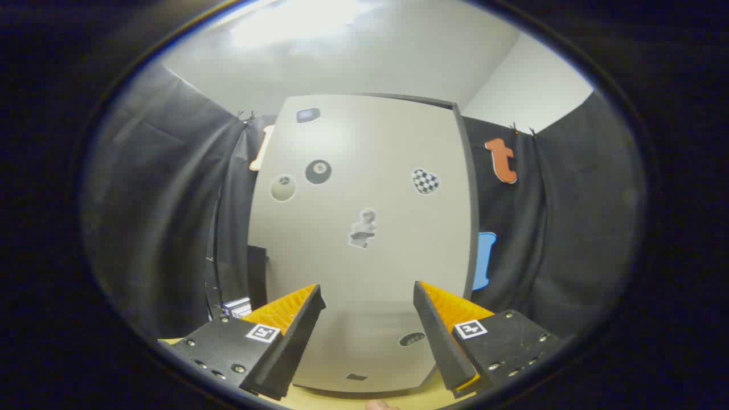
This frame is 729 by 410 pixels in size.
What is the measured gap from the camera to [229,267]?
712 millimetres

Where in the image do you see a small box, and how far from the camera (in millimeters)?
(237, 305), 473 millimeters

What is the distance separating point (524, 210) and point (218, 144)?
1677mm

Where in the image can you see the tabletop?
(342, 400)

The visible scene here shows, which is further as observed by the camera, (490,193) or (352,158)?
(490,193)

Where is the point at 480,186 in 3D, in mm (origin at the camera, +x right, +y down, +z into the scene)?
(539, -143, 773)

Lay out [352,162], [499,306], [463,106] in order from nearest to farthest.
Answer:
[352,162], [499,306], [463,106]

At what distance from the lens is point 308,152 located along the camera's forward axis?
28.0cm

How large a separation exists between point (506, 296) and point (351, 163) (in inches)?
40.68

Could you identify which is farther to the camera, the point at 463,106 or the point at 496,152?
the point at 463,106

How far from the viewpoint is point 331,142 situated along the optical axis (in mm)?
287

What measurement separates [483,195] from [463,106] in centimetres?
185.7

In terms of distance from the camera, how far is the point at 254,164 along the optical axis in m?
0.826

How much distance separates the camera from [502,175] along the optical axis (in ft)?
2.503

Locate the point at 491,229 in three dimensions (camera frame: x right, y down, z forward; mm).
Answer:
(584, 91, 744)

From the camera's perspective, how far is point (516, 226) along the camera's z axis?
2.354ft

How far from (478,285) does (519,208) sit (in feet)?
1.595

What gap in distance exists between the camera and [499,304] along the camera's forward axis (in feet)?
2.224

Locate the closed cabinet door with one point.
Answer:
[364,239]

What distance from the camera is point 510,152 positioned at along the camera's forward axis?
767 mm
